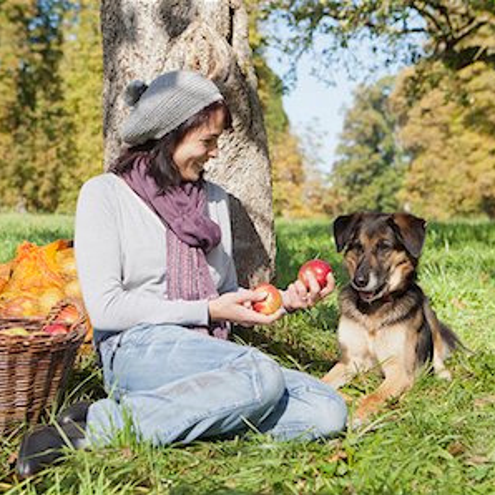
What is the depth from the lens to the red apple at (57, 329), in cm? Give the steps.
Edges: (44, 329), (68, 328)
Physical size parallel to the image plane ≈ 12.1 cm
Apparent size = √((68 - 44)² + (329 - 328)²) = 24 px
Focal length ≈ 690 px
Distance from the camera = focal length · physical size / apparent size = 690 · 12.1 / 24 = 347.9 cm
